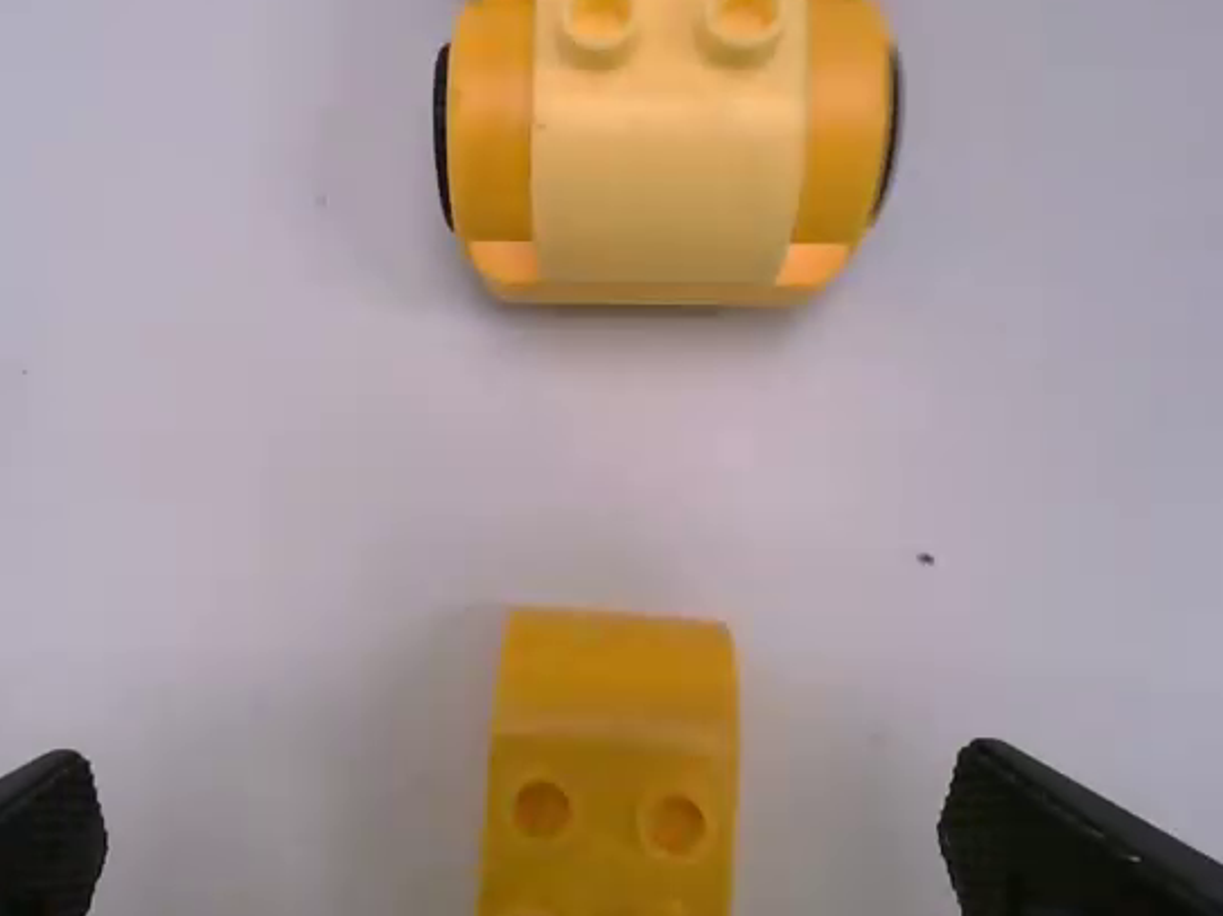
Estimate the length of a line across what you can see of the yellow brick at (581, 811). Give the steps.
Physical size ~ 3.0 cm
Endpoints: (485, 806), (735, 819)
Size in pixels = sqrt((735 - 485)**2 + (819 - 806)**2) = 250 px
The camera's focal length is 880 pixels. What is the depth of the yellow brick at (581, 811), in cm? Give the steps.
Depth = focal length * physical size / size in pixels = 880 * 3.0 / 250 = 10.6 cm
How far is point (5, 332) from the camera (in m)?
0.146
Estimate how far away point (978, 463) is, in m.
0.130
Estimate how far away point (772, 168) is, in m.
0.104
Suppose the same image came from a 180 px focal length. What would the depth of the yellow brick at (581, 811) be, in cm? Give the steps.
Depth = focal length * physical size / size in pixels = 180 * 3.0 / 250 = 2.2 cm
